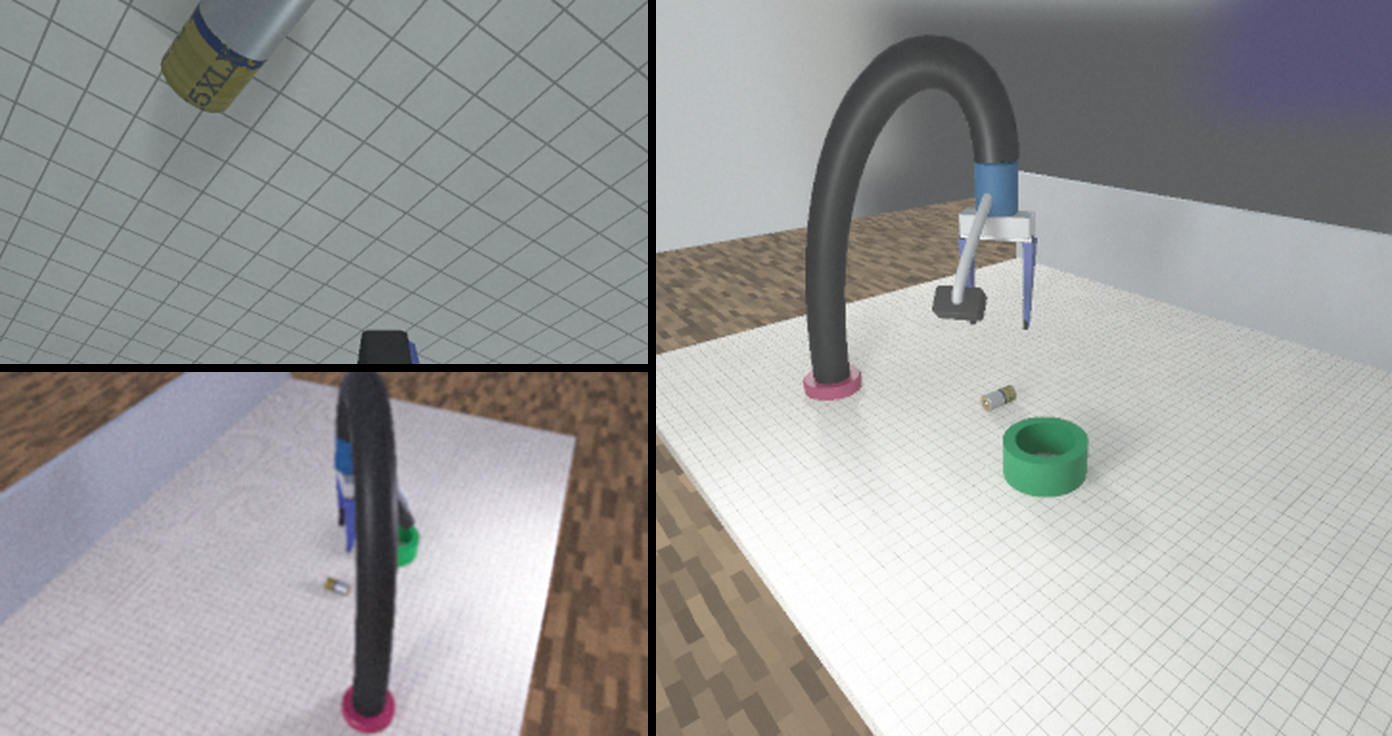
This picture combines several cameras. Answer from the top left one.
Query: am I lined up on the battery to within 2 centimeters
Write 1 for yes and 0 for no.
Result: 1
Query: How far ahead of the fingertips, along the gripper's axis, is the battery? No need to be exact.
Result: 11 centimeters
